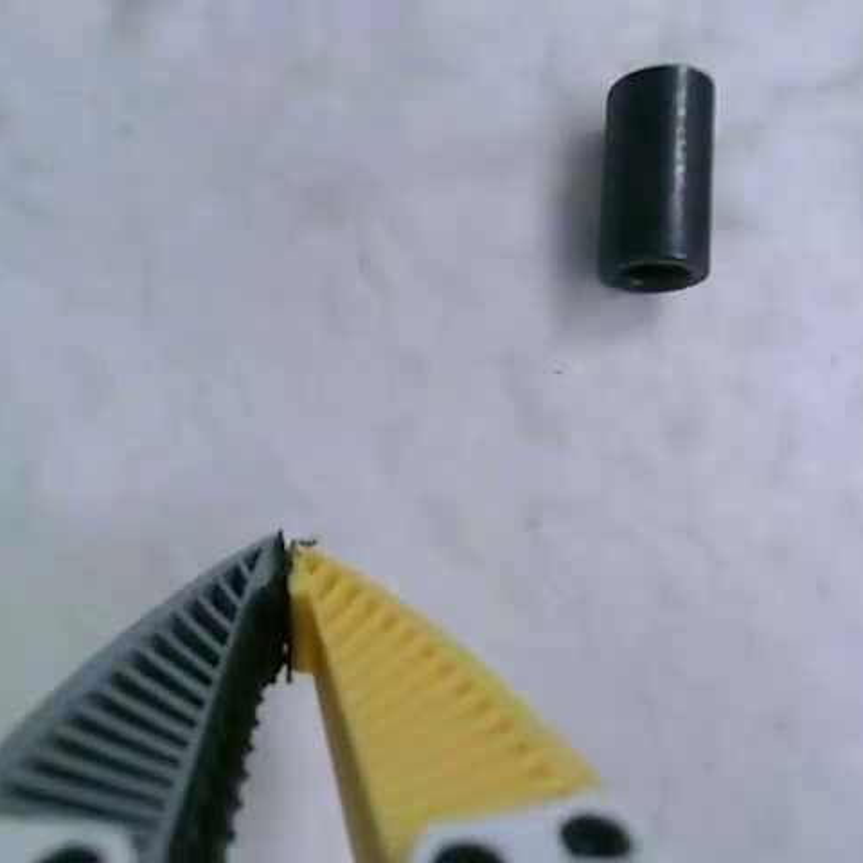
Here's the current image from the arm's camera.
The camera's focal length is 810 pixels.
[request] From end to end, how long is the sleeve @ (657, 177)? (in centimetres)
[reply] close to 4 centimetres
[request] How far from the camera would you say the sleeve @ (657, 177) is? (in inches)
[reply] Maybe 5 inches.
